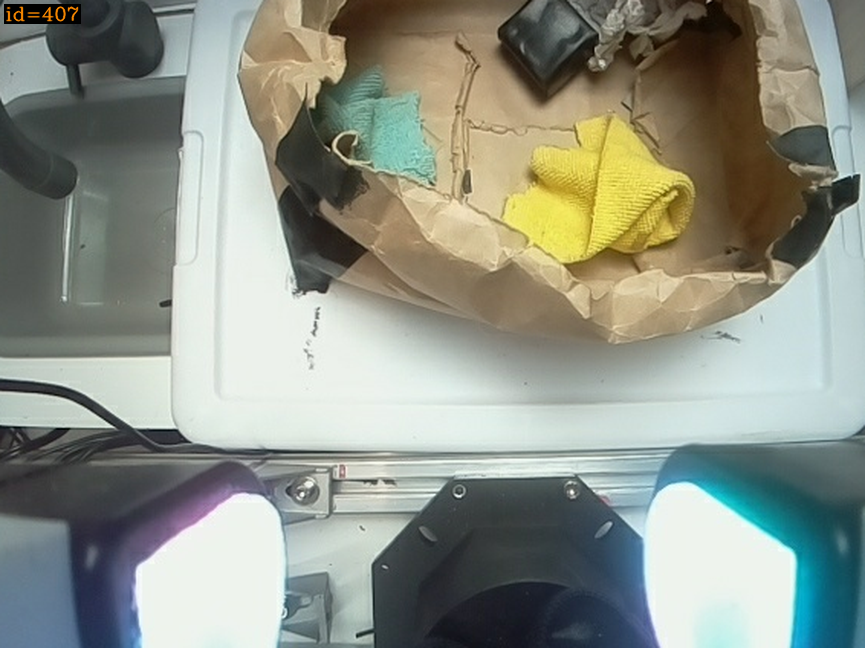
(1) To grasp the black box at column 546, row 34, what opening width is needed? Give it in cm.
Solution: 4.6
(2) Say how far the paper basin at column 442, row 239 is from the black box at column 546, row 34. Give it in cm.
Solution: 17.2
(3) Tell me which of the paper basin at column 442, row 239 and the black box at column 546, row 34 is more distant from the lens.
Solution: black box
